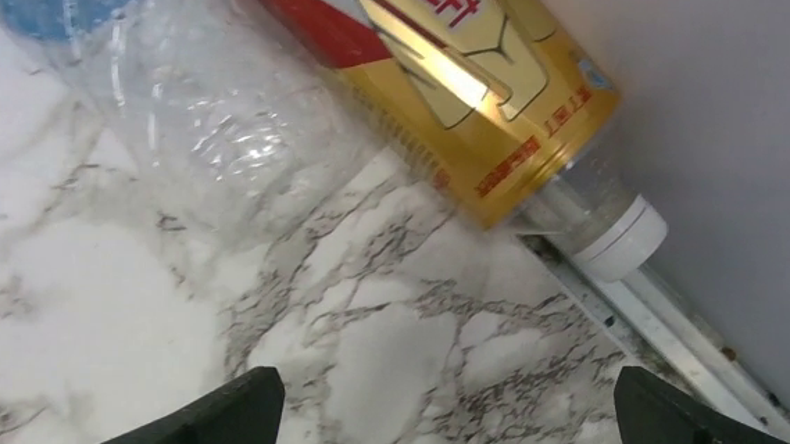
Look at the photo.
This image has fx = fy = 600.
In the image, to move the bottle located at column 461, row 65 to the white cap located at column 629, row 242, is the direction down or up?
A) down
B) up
A)
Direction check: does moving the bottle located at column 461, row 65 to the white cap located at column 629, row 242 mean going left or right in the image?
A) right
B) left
A)
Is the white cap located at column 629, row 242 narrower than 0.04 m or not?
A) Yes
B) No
A)
